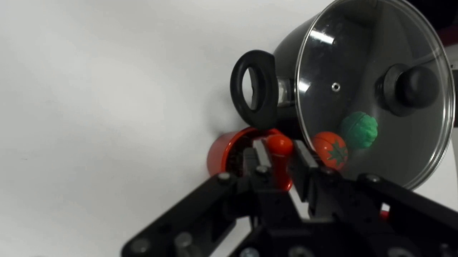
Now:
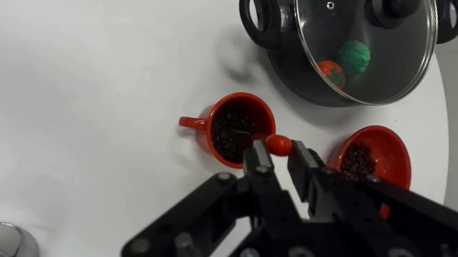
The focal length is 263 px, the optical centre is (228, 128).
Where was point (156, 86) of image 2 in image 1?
[132, 146]
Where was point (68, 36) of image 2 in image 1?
[39, 85]
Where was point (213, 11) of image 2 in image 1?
[208, 68]
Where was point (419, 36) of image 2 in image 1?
[433, 118]
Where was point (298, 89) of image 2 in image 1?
hidden
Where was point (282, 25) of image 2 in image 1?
[280, 101]
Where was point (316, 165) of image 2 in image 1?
on the gripper
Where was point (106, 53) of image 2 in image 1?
[81, 106]
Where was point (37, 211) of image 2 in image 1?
out of view
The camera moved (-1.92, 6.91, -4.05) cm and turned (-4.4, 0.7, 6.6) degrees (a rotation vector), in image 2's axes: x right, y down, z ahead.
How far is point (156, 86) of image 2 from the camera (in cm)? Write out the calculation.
In image 1: (132, 146)
Lens distortion: small
Without the rotation = (132, 146) rotated by (4.4, -0.7, -6.6) degrees = (130, 137)
Parallax in y = 137 − 86 = 51 px
Pixels from centre = 137 − 128 = 9 px
Depth = (focal length × move down − pixels from centre × move ahead) / parallax = (263 × 6.91 − 9 × (-4.05)) / 51 = (1817.33 − (-36.45)) / 51 = 1853.78 / 51 = 36.3 cm
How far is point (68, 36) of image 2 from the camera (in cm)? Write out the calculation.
In image 1: (39, 85)
Lens distortion: small
Without the rotation = (39, 85) rotated by (4.4, -0.7, -6.6) degrees = (27, 86)
Parallax in y = 86 − 36 = 50 px
Pixels from centre = 86 − 128 = -42 px
Depth = (focal length × move down − pixels from centre × move ahead) / parallax = (263 × 6.91 − (-42) × (-4.05)) / 50 = (1817.33 − 170.1) / 50 = 1647.23 / 50 = 32.9 cm
